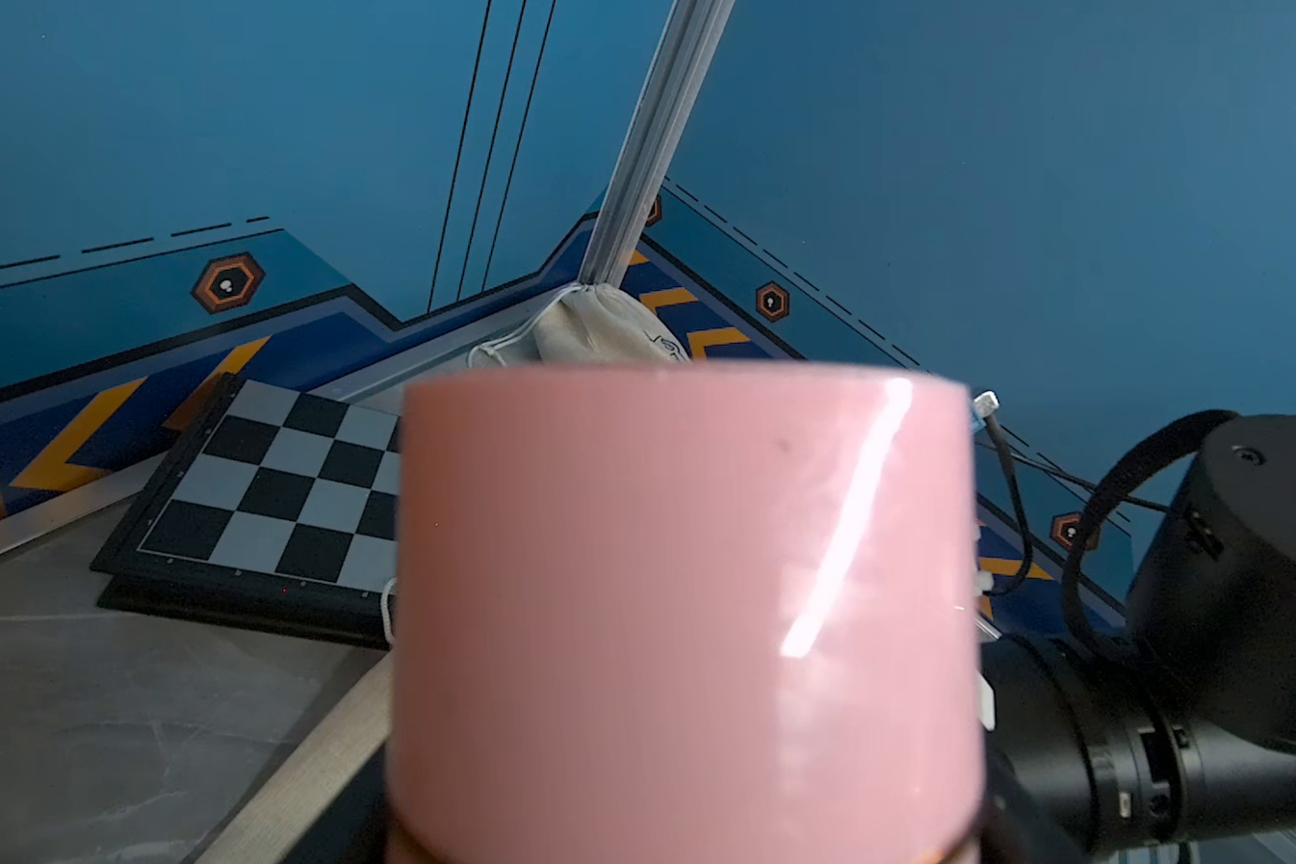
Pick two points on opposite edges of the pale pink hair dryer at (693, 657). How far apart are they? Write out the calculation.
Physical size ~ 6.4 cm
Edges: (393, 657), (976, 657)
Size in the image = 976 - 393 = 583 px
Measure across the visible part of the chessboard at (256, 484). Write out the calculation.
Physical size ~ 16.1 cm
Edges: (235, 624), (271, 386)
Size in the image = sqrt((271 - 235)**2 + (624 - 386)**2) = 241 px
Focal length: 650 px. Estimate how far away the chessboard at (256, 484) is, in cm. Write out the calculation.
Depth = focal length * physical size / size in the image = 650 * 16.1 / 241 = 43.4 cm
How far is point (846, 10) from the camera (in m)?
0.637
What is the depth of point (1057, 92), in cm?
57.2
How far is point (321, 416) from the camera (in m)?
0.485
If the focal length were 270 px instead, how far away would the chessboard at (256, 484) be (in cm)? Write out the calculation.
Depth = focal length * physical size / size in the image = 270 * 16.1 / 241 = 18.0 cm
